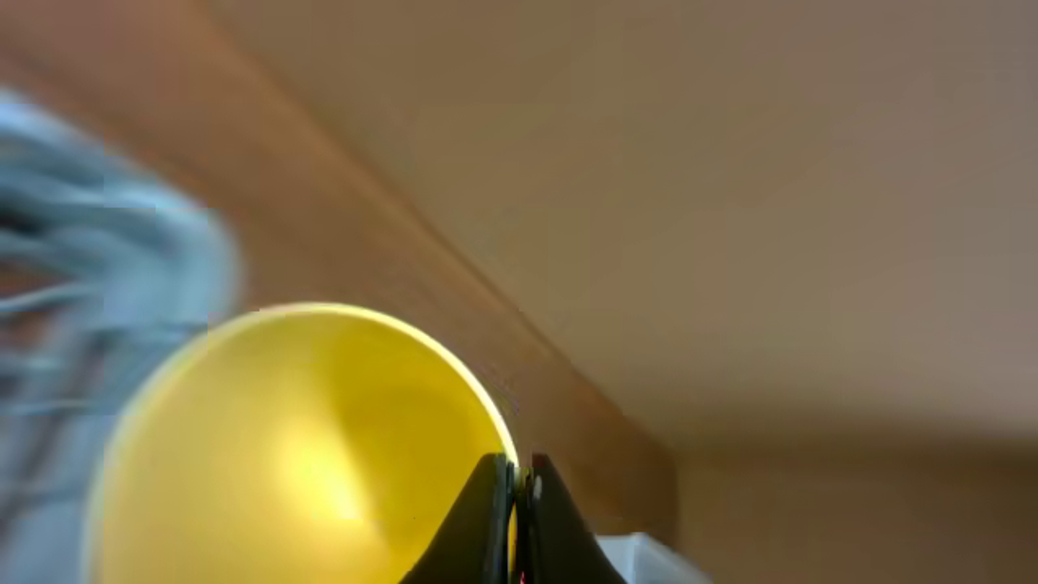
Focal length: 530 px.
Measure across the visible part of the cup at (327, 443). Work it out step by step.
Real size ≈ 8.0 cm
Edges: (111, 443), (513, 443)
Size in pixels = 513 - 111 = 402 px
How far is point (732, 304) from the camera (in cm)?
48.3
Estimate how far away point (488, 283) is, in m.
0.536
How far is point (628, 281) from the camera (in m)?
0.483
